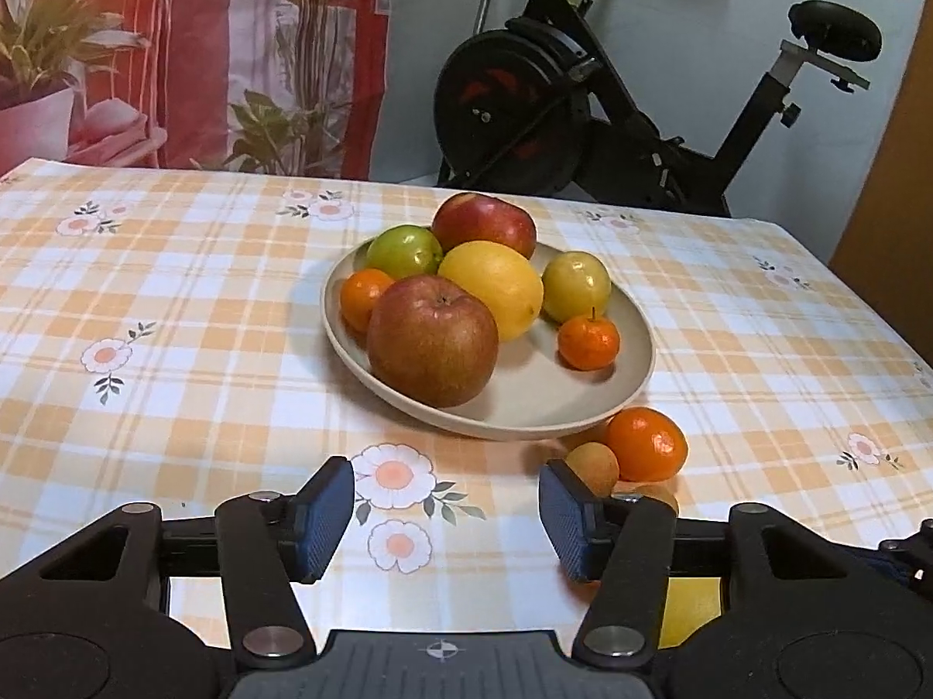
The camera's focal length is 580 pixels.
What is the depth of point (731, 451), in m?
0.299
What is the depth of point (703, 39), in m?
1.237
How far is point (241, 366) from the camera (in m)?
0.303
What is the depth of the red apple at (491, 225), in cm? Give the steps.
Real size ~ 6.7 cm
Edges: (432, 220), (536, 229)
Size in pixels = sqrt((536 - 432)**2 + (229 - 220)**2) = 104 px
Depth = focal length * real size / size in pixels = 580 * 6.7 / 104 = 37.4 cm
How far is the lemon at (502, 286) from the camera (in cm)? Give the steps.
Real size ~ 6.0 cm
Edges: (462, 242), (534, 322)
Size in pixels = sqrt((534 - 462)**2 + (322 - 242)**2) = 108 px
Depth = focal length * real size / size in pixels = 580 * 6.0 / 108 = 32.2 cm
